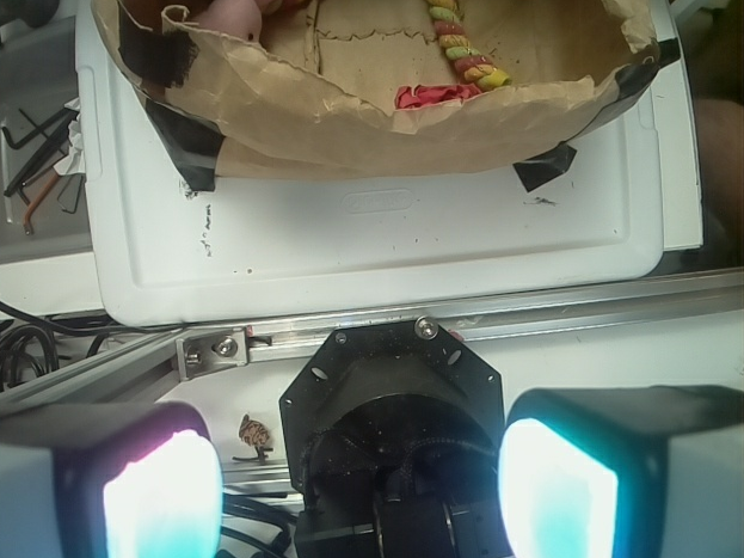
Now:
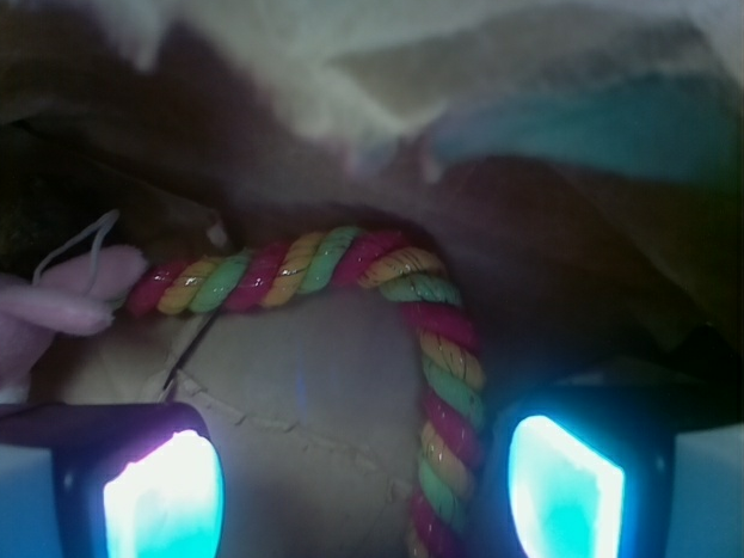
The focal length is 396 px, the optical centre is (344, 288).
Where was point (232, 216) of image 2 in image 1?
out of view
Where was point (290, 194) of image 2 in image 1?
out of view
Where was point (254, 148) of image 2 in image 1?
out of view
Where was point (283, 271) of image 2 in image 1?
out of view
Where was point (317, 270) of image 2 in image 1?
out of view
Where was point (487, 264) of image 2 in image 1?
out of view
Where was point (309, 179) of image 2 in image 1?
out of view
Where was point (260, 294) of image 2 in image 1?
out of view
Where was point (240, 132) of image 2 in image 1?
out of view
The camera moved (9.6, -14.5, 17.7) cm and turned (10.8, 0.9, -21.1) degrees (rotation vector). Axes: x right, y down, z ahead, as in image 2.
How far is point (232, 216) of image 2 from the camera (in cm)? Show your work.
Match in image 1: out of view, so can't triangulate
Estimated depth ≈ 13.8 cm
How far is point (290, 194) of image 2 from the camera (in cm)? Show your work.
Match in image 1: out of view, so can't triangulate
Estimated depth ≈ 13.5 cm
